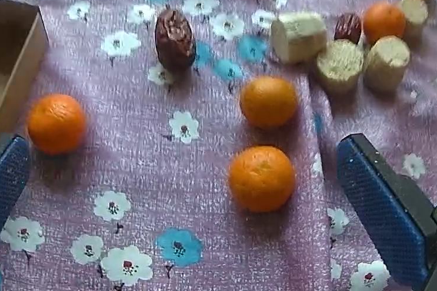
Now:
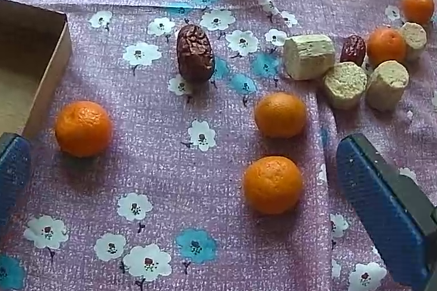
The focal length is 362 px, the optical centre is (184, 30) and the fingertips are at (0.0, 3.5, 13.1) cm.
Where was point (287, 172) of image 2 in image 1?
[276, 164]
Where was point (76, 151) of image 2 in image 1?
[49, 148]
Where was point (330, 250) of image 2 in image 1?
[328, 250]
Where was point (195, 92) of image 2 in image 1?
[177, 80]
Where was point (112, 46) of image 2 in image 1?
[90, 37]
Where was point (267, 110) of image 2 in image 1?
[254, 97]
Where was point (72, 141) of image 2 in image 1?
[44, 138]
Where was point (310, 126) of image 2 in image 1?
[302, 112]
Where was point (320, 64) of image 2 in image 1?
[311, 44]
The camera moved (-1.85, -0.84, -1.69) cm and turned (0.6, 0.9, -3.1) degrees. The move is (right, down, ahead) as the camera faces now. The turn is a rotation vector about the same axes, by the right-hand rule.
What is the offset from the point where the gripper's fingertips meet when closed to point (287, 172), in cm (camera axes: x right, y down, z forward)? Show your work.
Same point in image 1: (276, 164)
Lens distortion: too large to triangulate
Depth ~ 18.6 cm
Right of the camera ~ 5.8 cm
Down from the camera ~ 8.0 cm
Offset = (right, down, depth) - fingertips = (5.8, 8.0, 18.6) - (0.0, 3.5, 13.1) = (5.8, 4.5, 5.5) cm
Between the fingers? no
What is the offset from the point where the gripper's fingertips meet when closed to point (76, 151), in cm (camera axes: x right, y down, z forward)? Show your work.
Same point in image 1: (49, 148)
Lens distortion: too large to triangulate
Depth ~ 20.2 cm
Right of the camera ~ -6.5 cm
Down from the camera ~ 7.3 cm
Offset = (right, down, depth) - fingertips = (-6.5, 7.3, 20.2) - (0.0, 3.5, 13.1) = (-6.5, 3.8, 7.1) cm
Between the fingers? no
